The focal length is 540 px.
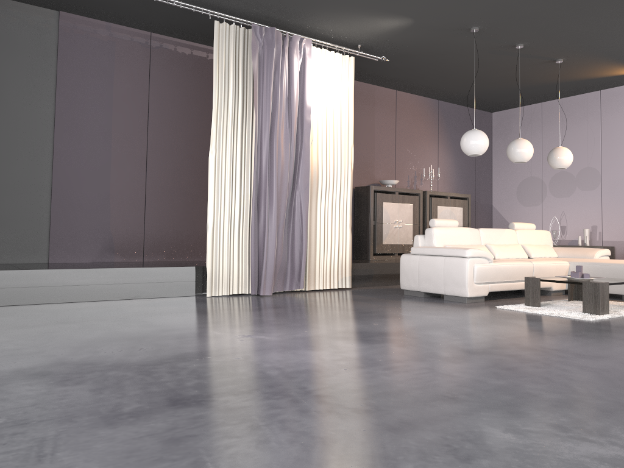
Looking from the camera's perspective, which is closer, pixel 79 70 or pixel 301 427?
pixel 301 427

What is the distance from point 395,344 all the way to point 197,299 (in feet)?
8.50

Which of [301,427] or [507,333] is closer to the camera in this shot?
[301,427]

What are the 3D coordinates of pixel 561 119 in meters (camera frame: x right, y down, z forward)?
(4.16, -1.47, 8.99)

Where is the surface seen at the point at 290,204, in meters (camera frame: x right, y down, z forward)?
(-0.24, -0.03, 6.01)

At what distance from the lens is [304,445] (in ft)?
5.33

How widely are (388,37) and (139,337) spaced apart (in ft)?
15.2

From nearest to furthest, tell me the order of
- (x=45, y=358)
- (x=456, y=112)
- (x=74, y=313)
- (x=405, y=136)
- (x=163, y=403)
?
(x=163, y=403)
(x=45, y=358)
(x=74, y=313)
(x=405, y=136)
(x=456, y=112)

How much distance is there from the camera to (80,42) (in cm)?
591

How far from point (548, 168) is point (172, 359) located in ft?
26.6

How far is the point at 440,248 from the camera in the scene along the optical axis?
554 cm

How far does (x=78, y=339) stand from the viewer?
3161 millimetres

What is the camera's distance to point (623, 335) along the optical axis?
362 cm

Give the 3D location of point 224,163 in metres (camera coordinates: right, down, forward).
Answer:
(-0.91, -0.46, 5.59)

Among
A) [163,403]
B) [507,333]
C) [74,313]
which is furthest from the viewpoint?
[74,313]

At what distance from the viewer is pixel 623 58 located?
7009 mm

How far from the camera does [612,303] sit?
5395 mm

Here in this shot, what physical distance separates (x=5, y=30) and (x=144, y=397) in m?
4.95

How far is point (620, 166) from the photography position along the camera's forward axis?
820 centimetres

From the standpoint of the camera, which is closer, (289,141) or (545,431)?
(545,431)

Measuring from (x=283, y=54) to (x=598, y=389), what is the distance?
4.59m

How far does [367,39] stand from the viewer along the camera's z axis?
21.3 ft

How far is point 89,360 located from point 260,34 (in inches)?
159
